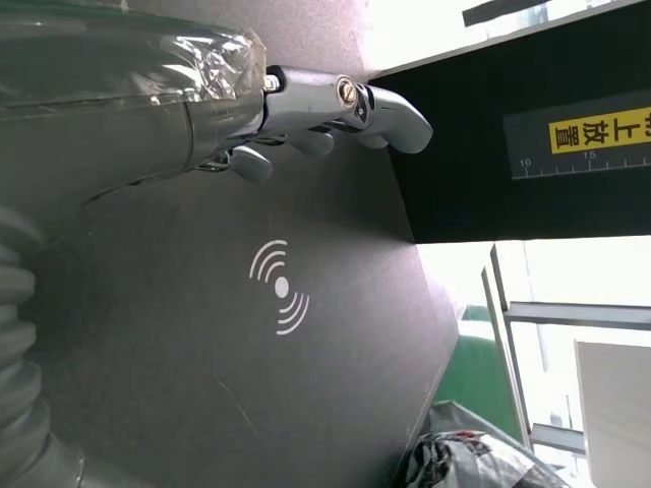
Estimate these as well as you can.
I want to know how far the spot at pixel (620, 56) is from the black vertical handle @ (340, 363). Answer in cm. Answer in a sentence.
I'd need a view that shows the black vertical handle, and this one doesn't.
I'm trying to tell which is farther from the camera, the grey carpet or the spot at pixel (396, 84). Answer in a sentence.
I can't spot any grey carpet.
What's nearer the camera in this picture, the spot at pixel (71, 431) or the spot at pixel (642, 168)? Answer in a sentence.
The spot at pixel (71, 431) is closer.
Say the depth of the spot at pixel (628, 60). Answer in cm. Tell me briefly.
Maybe 24.9 cm.
